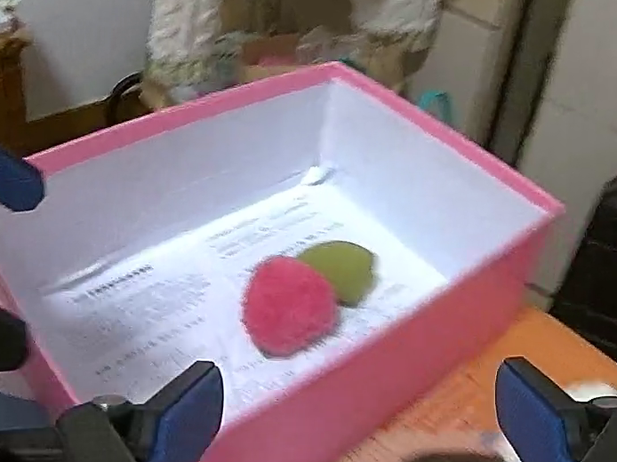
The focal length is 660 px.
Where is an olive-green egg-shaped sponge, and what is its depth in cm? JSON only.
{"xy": [345, 264], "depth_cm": 42.9}
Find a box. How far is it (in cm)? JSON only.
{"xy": [127, 272], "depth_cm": 43.4}
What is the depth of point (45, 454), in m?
0.085
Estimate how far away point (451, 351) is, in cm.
38.3
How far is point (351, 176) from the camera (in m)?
0.517
